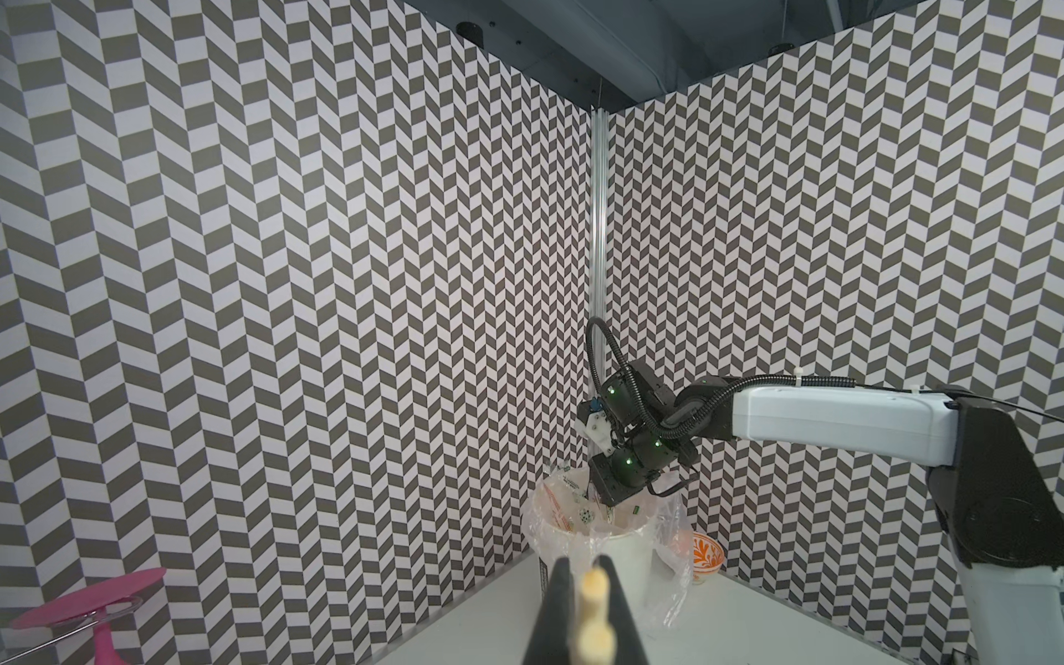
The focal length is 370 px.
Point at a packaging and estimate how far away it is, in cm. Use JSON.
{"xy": [640, 532], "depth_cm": 49.1}
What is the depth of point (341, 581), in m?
0.558
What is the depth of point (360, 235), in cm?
52.7
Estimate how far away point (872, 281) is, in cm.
57.8
